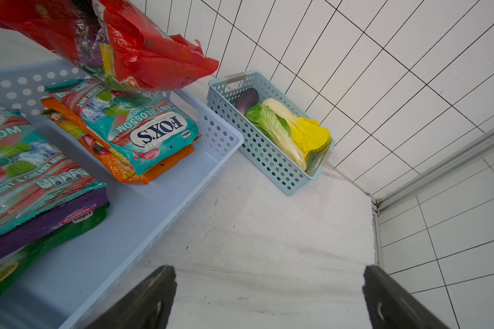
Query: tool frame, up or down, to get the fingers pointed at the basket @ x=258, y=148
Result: down
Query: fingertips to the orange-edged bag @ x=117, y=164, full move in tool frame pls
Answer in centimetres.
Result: 22.4 centimetres left; 3.8 centimetres down; 19.1 centimetres forward
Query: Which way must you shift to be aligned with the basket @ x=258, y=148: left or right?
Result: left
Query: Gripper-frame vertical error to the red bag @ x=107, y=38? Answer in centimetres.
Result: 10.5 centimetres up
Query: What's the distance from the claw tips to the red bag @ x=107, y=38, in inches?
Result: 9.0 inches
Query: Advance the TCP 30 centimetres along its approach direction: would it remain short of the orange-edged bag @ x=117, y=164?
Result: no
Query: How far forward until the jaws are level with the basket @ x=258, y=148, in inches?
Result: 12.9 inches
